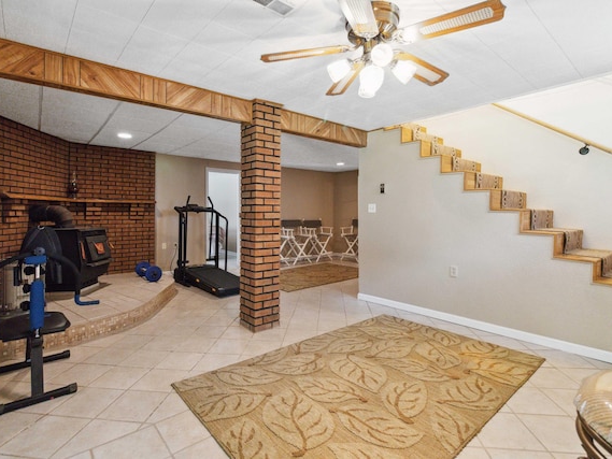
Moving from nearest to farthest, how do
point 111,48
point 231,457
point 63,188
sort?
point 231,457 < point 111,48 < point 63,188

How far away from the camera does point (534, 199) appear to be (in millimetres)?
3486

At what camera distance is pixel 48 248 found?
1.89m

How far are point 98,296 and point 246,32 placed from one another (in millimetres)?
3165

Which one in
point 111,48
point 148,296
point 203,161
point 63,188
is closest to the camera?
point 111,48

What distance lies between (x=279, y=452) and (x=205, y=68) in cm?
242

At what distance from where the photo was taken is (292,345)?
2659mm

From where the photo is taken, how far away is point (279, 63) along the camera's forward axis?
2167mm

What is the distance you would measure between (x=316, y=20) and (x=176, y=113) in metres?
2.08

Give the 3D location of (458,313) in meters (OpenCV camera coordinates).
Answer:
(1.58, 0.87, 3.33)

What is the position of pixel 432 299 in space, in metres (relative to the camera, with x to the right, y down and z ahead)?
(1.39, 0.77, 3.53)

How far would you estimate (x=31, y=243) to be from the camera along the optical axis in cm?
186

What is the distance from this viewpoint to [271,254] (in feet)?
9.89

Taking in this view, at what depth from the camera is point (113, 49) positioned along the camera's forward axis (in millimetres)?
1998

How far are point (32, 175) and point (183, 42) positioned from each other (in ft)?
10.8

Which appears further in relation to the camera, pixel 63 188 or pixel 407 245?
pixel 63 188

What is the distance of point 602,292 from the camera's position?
8.23 feet

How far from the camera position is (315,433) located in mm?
1596

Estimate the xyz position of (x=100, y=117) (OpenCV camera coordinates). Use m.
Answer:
(-2.25, -1.22, 3.38)

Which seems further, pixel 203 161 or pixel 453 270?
pixel 203 161

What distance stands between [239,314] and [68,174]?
11.4ft

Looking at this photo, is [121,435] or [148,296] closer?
[121,435]

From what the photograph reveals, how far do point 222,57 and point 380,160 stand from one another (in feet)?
7.89
